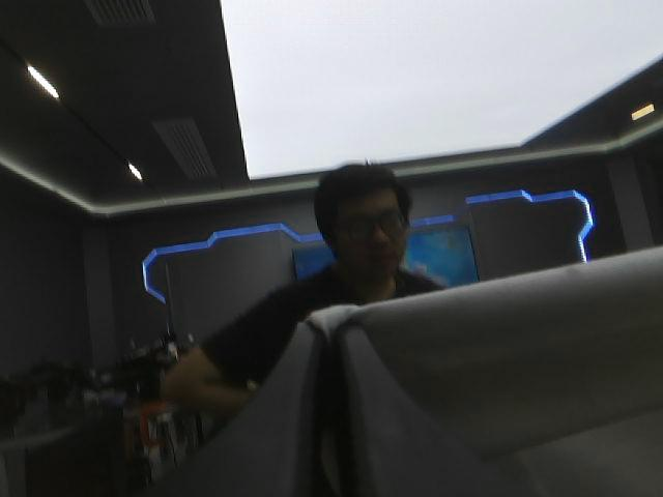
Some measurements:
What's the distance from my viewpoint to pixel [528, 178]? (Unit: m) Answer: Roughly 2.57 m.
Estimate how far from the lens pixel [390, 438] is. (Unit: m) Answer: Roughly 0.07 m.
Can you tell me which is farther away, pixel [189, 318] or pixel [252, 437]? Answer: Pixel [189, 318].
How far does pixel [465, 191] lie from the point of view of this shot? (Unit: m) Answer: Roughly 2.56 m.
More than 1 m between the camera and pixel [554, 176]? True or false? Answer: True.
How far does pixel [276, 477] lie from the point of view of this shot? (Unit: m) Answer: Roughly 0.06 m.
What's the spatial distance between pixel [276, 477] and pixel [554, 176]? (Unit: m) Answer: Roughly 2.77 m.
